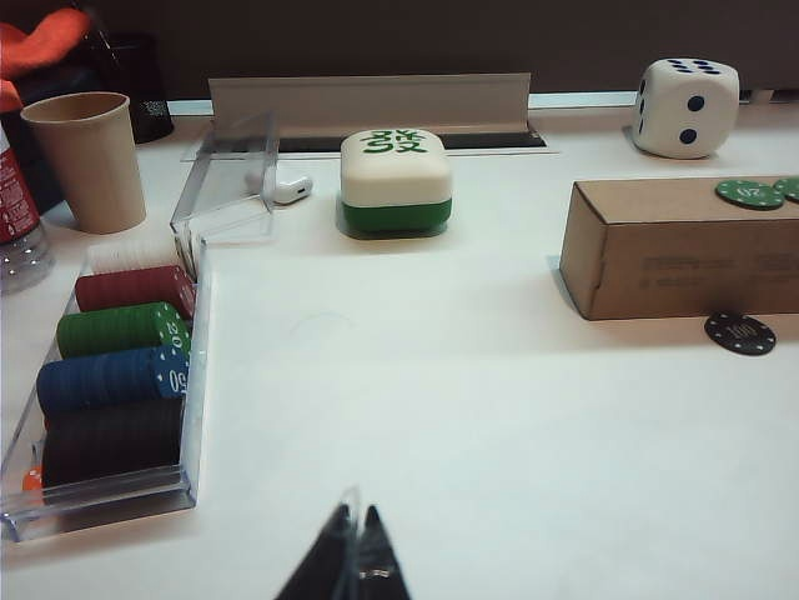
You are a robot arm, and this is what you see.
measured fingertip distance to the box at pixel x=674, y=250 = 0.296 m
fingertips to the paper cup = 0.417 m
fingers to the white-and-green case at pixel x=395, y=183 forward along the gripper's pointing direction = 0.342 m
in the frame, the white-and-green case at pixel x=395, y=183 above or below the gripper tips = above
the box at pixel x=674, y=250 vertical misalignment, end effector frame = down 0.056 m
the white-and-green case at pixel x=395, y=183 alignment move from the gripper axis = left 0.005 m; down 0.046 m
